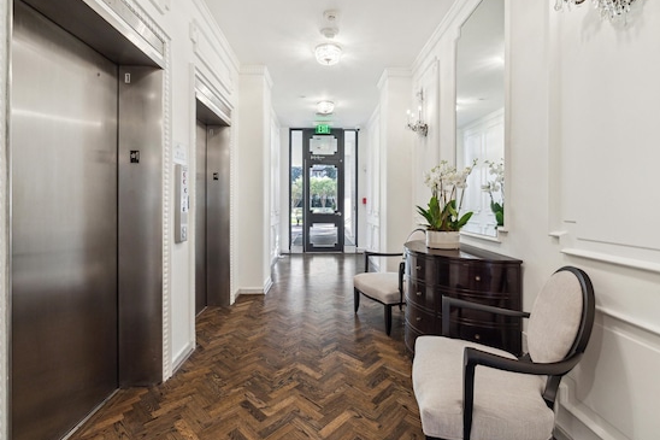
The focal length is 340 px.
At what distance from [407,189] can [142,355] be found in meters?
3.76

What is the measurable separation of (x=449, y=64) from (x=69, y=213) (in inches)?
135

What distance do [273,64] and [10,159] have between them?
13.0 ft

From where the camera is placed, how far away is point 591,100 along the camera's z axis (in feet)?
5.36

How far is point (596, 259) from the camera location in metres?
1.61

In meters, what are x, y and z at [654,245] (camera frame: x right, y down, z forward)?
(1.24, 0.10, 1.33)

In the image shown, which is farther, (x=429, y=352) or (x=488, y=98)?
(x=488, y=98)

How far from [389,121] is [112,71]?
11.7 feet

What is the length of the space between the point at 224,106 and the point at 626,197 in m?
3.67

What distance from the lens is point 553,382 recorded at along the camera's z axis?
146 centimetres

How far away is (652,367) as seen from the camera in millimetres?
1340

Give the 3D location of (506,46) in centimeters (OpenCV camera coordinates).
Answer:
(124, -122, 243)

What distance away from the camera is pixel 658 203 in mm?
1308

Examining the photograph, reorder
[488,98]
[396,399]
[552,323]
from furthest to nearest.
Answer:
[488,98] > [396,399] > [552,323]

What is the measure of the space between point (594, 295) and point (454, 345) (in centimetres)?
73

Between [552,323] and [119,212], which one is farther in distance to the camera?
[119,212]

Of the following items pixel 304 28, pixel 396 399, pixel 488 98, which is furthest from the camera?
pixel 304 28

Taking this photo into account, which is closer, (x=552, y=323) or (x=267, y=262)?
(x=552, y=323)

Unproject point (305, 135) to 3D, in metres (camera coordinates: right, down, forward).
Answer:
(-0.64, -2.17, 8.80)

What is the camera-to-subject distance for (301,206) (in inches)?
348

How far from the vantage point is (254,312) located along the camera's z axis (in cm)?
401

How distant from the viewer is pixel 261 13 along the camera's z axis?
339cm

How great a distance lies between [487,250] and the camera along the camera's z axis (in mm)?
2756
